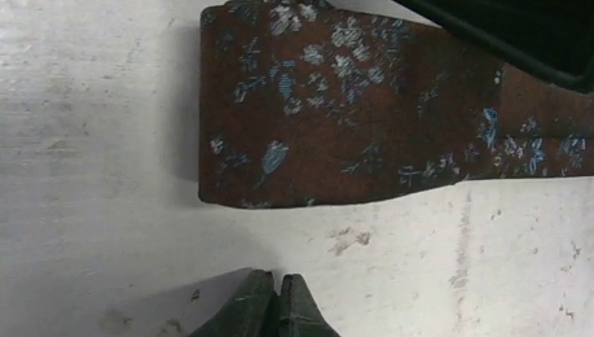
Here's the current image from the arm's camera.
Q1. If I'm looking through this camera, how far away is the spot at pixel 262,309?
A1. 0.112 metres.

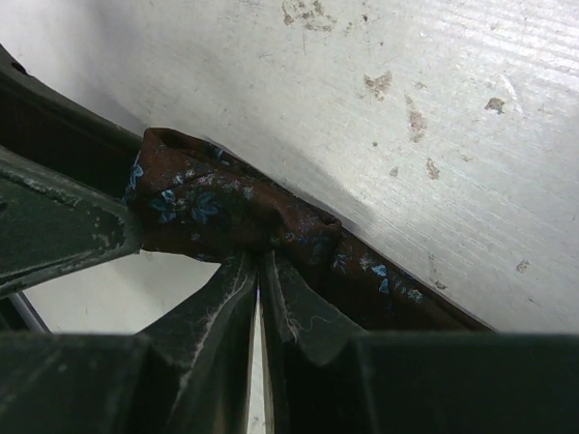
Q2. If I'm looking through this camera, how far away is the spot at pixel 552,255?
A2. 0.111 metres.

